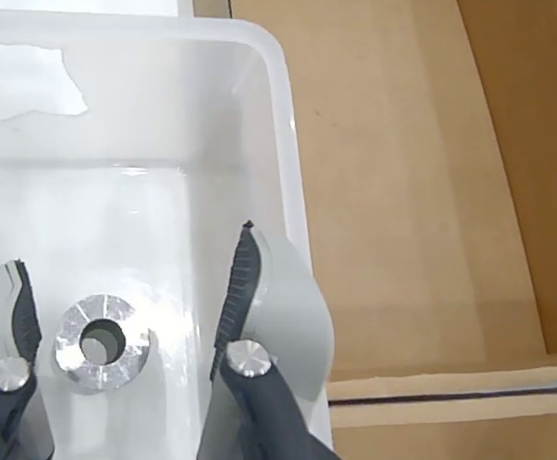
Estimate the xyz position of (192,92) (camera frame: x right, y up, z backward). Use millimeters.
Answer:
(-38, 60, -191)

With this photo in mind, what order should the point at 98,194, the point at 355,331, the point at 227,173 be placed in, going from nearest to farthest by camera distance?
1. the point at 227,173
2. the point at 98,194
3. the point at 355,331

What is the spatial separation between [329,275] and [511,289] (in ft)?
0.40

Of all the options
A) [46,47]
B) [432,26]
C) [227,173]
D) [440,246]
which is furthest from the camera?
[432,26]

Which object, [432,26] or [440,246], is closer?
[440,246]

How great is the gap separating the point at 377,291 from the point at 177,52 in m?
0.17

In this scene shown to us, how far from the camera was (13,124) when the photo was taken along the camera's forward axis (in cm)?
18.3

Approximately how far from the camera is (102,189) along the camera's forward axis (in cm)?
22.7

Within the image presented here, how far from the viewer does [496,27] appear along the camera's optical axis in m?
0.35

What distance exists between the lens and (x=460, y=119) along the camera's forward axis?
337mm

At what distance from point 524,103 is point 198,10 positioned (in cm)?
21.7

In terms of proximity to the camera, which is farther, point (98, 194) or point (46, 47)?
point (98, 194)

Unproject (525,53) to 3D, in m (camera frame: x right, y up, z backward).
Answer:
(0.155, 0.113, -0.328)

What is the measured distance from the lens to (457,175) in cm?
32.0

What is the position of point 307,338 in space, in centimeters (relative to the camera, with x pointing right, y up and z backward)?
(0.6, -2.4, -10.2)

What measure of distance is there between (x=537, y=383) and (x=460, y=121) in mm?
187

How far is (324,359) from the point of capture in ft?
0.33

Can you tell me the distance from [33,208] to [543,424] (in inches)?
12.62

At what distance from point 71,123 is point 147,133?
0.04m

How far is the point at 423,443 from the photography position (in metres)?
0.26

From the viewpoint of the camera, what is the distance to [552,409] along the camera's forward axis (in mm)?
209

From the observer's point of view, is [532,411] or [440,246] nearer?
[532,411]

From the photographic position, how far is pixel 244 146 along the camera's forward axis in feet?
0.61
